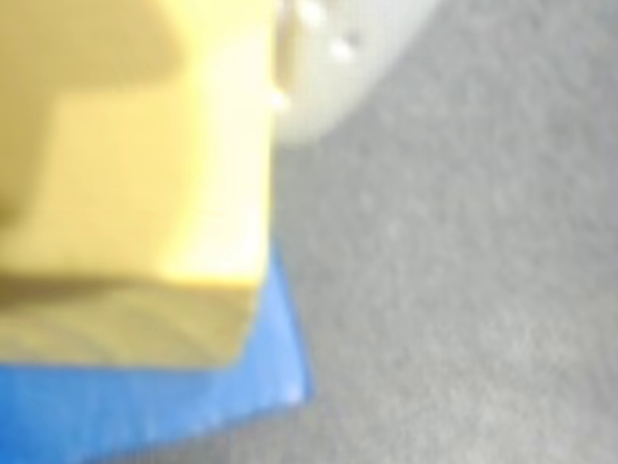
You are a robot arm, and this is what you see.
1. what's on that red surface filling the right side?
surface is grey, and mostly bare there
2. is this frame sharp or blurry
blurry
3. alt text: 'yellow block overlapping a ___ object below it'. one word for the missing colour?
blue
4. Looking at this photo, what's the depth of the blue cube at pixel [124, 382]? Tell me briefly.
Around 7.7 centimeters.
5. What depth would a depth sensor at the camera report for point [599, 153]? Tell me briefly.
Maybe 10.0 centimeters.
